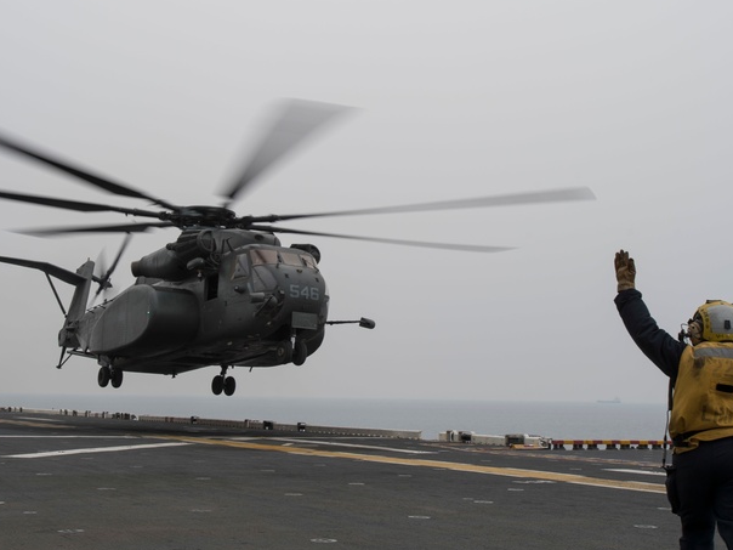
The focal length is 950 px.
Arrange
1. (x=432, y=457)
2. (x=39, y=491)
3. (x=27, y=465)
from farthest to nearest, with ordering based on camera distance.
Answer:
(x=432, y=457) → (x=27, y=465) → (x=39, y=491)

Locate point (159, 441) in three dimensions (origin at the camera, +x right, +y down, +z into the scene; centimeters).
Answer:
(-564, 452, 2602)

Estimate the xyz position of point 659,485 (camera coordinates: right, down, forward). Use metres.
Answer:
(4.92, 3.52, 16.39)

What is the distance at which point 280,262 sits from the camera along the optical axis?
25.0m

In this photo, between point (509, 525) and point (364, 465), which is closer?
point (509, 525)

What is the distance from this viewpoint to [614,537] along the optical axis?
10.7 m

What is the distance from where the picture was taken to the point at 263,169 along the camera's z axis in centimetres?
2231

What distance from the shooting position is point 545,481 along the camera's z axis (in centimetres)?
1674

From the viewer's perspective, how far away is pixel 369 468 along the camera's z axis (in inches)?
746

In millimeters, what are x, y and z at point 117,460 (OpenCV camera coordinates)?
(-5100, 3789, 19528)

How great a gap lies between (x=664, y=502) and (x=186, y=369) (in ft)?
63.3

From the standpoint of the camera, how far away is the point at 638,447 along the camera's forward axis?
99.7 feet

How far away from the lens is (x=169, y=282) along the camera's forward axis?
27666mm

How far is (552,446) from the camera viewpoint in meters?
30.5

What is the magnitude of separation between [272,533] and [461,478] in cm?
696

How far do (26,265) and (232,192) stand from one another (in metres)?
13.9

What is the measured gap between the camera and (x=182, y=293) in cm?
2724

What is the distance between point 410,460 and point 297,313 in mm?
5516

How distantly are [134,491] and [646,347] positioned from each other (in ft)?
33.4

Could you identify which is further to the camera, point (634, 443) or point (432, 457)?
point (634, 443)

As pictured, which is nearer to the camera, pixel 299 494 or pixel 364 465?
pixel 299 494

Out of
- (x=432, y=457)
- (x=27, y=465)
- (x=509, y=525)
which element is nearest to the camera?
(x=509, y=525)

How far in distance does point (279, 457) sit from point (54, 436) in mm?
8970
